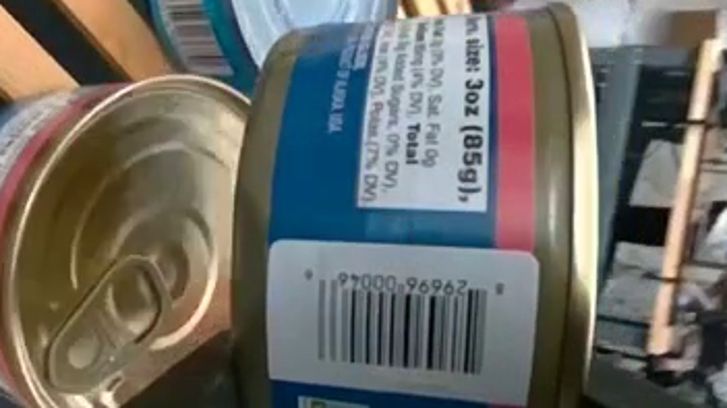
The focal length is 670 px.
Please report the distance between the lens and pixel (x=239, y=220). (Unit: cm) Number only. 9
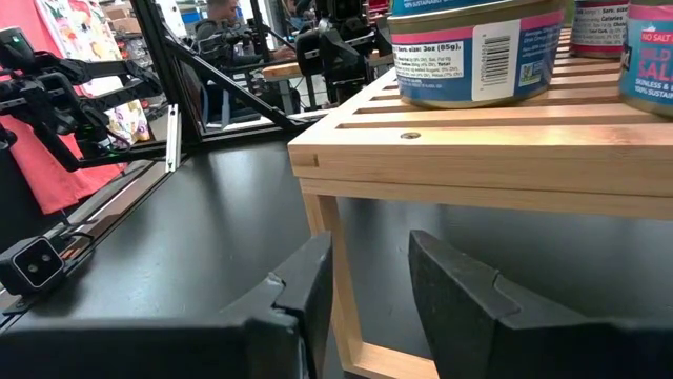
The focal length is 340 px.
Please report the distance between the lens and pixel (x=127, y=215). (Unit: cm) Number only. 49
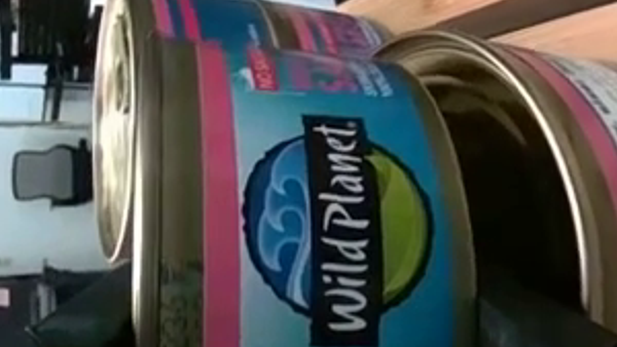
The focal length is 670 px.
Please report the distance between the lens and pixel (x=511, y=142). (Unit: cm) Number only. 11
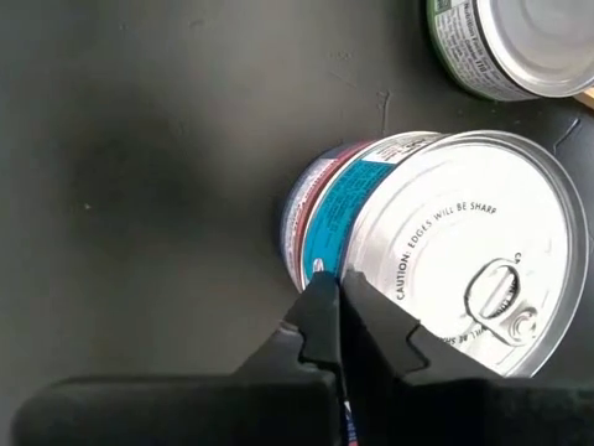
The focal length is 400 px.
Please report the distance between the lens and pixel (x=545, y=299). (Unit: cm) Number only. 12
